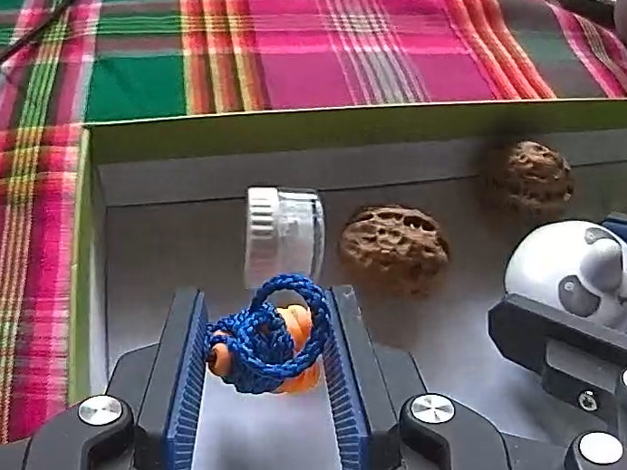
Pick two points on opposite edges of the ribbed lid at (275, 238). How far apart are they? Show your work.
Actual size ≈ 2.0 cm
Endpoints: (245, 238), (323, 240)
Size in the image = √((323 - 245)² + (240 - 238)²) = 78 px
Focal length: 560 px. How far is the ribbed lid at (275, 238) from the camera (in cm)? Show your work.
Distance from the camera = focal length × actual size / size in the image = 560 × 2.0 / 78 = 14.4 cm
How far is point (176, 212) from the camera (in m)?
0.17
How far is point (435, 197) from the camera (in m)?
0.18
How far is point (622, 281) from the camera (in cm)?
12.5
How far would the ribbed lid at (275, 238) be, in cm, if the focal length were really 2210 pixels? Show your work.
Distance from the camera = focal length × actual size / size in the image = 2210 × 2.0 / 78 = 56.7 cm
